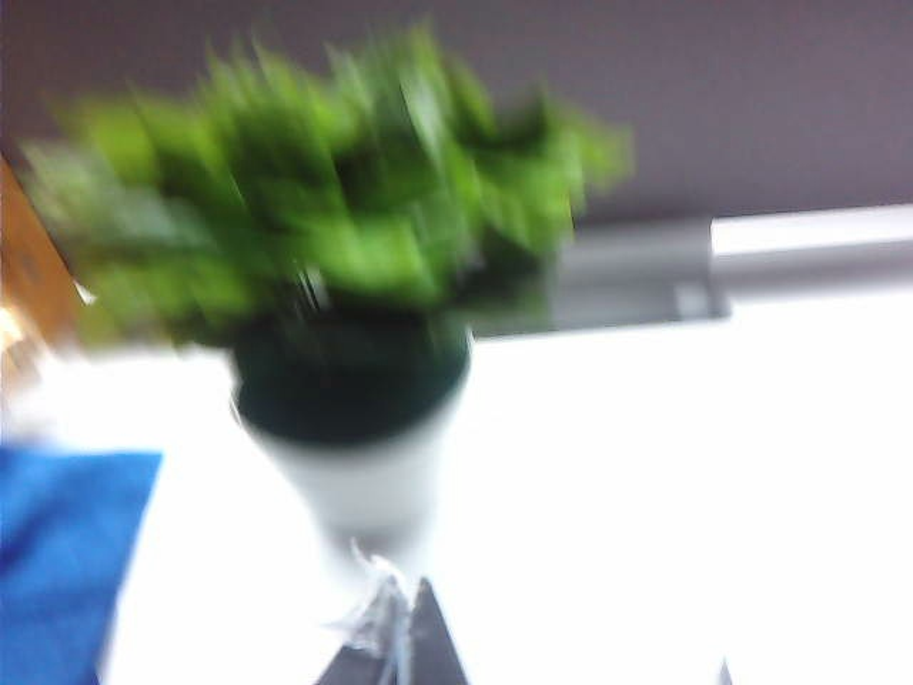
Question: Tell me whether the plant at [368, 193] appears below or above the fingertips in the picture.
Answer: above

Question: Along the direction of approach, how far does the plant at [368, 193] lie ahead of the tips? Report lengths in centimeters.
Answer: approximately 20.8 centimeters

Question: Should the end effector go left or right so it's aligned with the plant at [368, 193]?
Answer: left

